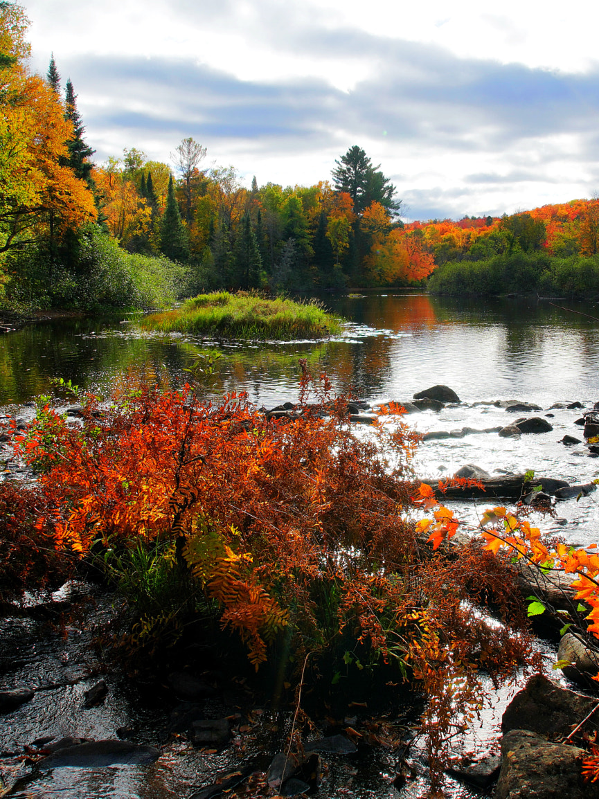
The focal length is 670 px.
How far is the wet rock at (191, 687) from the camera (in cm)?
471.9
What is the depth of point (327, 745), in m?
4.16
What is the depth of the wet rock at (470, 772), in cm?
385.2
